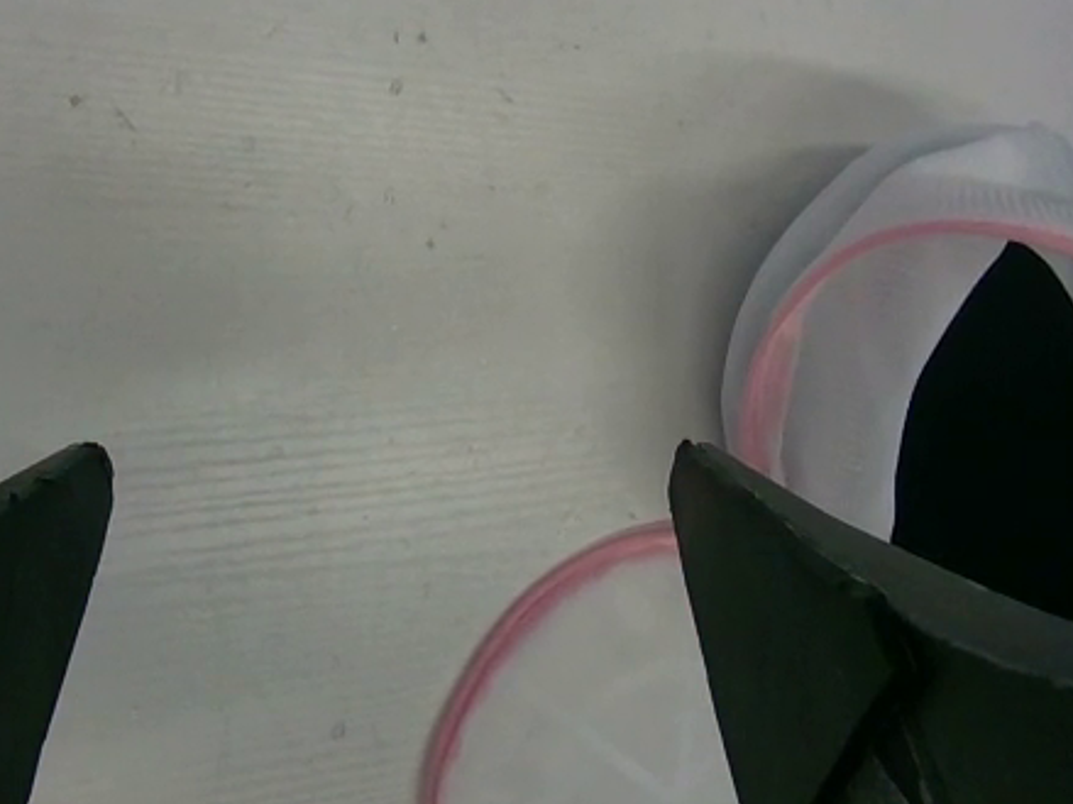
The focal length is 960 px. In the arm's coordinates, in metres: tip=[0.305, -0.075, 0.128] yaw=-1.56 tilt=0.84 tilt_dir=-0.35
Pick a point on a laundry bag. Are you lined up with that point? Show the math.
Laundry bag: pixel (573, 758)
Where the gripper would land if it went straight down: (256, 352)
Error right in the picture ≈ 0.102 m
Error up in the picture ≈ -0.138 m
Picture right, in the arm's axes = (cos(yaw), sin(yaw)) = (cos(-1.56), sin(-1.56)) = (0.011, -1.000)
Picture up, in the arm's axes = (-sin(yaw), cos(yaw)) = (1.000, 0.011)
Move = error right * picture right + error up * picture up = 0.102 * (0.011, -1.000) + (-0.138) * (1.000, 0.011) = (-0.137, -0.104) m
Target = tip + move = (0.305, -0.075) + (-0.137, -0.104) = (0.168, -0.179) m
Length of the move = sqrt((-0.137)^2 + (-0.104)^2) = 0.172 m
Lined up (within 0.02 m)? 0.172 >= 0.02, so no
